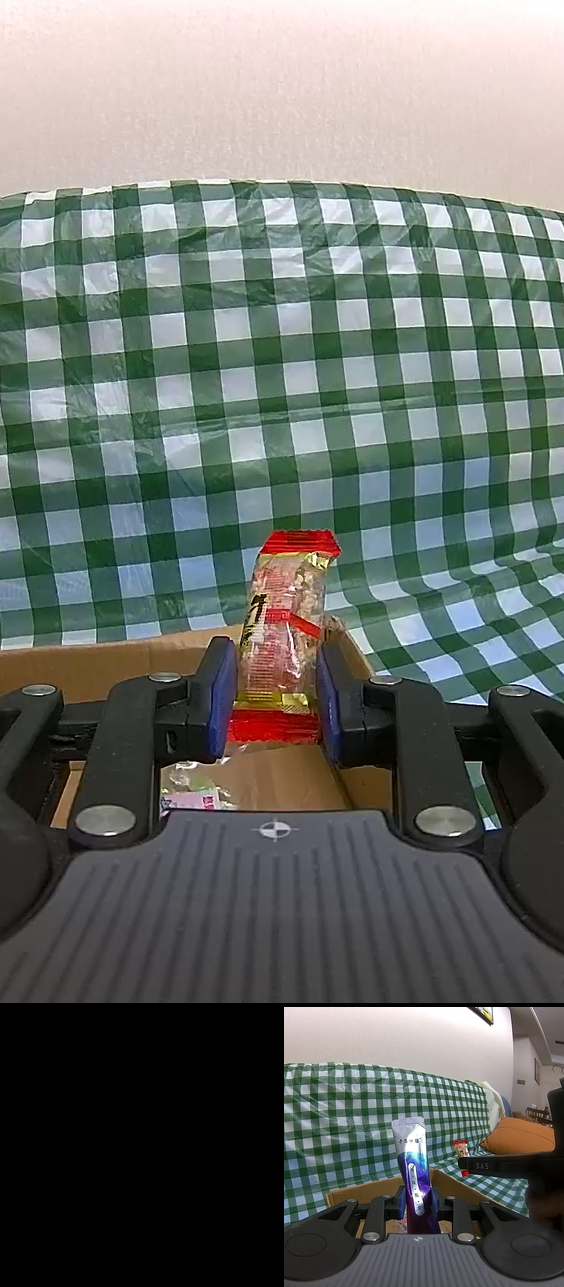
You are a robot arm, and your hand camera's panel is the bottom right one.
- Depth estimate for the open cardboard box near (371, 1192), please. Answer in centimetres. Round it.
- The depth is 33 centimetres.
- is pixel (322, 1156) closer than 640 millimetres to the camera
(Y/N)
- Y
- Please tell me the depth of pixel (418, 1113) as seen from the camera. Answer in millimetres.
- 676 millimetres or so.
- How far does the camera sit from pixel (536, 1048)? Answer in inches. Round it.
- It's about 87 inches away.
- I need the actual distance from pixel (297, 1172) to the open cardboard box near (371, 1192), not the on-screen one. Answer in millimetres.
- My estimate is 278 millimetres.
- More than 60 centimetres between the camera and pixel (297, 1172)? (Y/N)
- N
